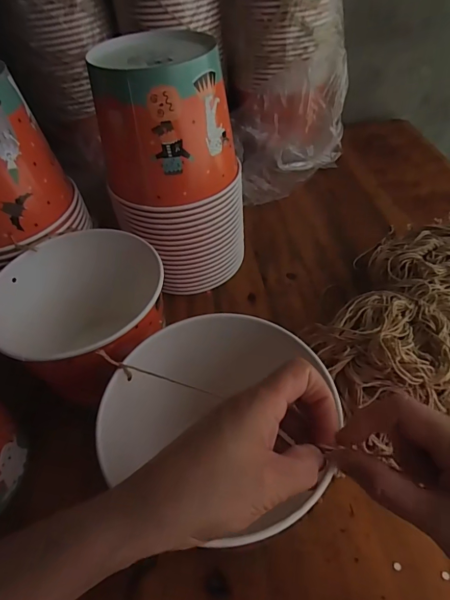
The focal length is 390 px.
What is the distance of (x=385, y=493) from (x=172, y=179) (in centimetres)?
33.1

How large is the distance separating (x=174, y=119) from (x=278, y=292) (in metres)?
0.248

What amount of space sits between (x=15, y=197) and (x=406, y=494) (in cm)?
39.3

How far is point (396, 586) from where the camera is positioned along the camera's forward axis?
29.9 cm

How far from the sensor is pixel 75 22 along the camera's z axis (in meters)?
0.516

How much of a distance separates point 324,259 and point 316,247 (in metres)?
0.028

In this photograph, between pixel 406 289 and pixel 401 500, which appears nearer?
pixel 401 500

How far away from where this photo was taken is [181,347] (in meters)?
0.314

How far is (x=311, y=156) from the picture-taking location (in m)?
0.575

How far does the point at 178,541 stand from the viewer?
0.179 m

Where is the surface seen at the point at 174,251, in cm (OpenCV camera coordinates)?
(-6.2, -5.9, 47.1)

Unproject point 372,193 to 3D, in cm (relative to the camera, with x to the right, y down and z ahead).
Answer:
(24.4, -17.7, 63.9)

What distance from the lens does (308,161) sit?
58.7 cm

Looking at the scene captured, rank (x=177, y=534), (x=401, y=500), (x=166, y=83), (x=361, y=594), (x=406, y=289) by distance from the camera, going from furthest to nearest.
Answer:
(x=406, y=289) → (x=166, y=83) → (x=361, y=594) → (x=401, y=500) → (x=177, y=534)

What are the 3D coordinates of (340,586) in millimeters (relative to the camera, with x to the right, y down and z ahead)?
(90, 224, 302)

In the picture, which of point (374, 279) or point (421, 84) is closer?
point (374, 279)

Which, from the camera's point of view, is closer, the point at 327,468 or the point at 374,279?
the point at 327,468

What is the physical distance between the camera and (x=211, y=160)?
416 millimetres

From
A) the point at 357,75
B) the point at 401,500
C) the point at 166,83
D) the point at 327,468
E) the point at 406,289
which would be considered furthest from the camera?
the point at 357,75

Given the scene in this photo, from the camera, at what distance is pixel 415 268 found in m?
0.404

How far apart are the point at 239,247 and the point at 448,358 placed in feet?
0.954

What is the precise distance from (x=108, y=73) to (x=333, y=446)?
1.185ft

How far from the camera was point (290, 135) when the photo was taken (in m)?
0.626
